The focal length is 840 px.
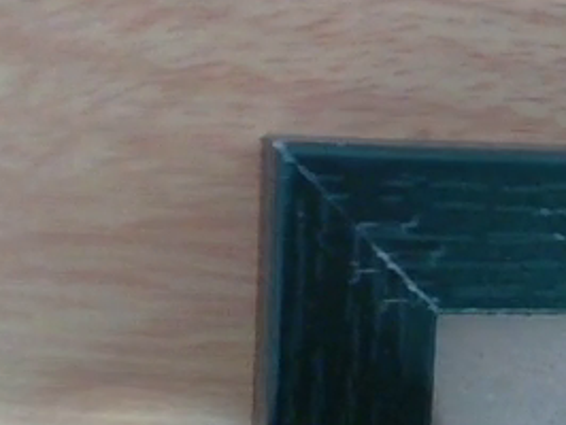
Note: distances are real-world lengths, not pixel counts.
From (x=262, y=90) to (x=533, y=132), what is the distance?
0.125 ft

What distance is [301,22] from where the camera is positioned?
0.110m

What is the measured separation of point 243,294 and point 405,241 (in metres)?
0.025

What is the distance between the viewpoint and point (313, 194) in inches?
3.92

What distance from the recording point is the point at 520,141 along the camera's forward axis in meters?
0.114

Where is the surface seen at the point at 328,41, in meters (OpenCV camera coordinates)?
(0.006, -0.023, 0.111)

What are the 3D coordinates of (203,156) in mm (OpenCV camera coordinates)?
(-10, -7, 111)

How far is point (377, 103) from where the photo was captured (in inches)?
4.41

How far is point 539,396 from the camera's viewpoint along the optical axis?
117 millimetres

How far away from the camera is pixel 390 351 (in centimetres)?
10.1

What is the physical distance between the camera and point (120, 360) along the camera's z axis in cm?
11.4

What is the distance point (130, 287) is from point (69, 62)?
0.100ft

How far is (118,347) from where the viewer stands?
0.113m

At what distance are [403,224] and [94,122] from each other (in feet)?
0.138

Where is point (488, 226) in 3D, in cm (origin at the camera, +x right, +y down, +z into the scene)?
(2.5, 0.2, 10.2)

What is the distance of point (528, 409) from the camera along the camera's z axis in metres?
0.117

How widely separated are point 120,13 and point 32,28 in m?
0.011
